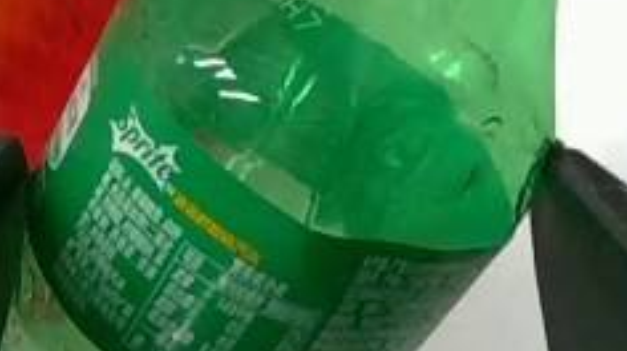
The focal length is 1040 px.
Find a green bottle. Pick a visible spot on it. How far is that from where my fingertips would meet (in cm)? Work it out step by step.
Where the fingertips would meet: pixel (278, 174), depth ≈ 14.9 cm
Green bottle: pixel (301, 176), depth ≈ 12.0 cm
Ahead = object depth − fingertip depth = 12.0 − 14.9 = -2.9 cm
Right of the fingertips ≈ 0.4 cm
Down from the fingertips ≈ -0.3 cm
Straight-line distance = √(ahead² + right² + down²) = √((-2.9)² + 0.4² + (-0.3)²) = 2.9 cm
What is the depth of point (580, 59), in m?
0.326
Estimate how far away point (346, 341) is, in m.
0.129
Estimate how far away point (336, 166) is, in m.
0.120
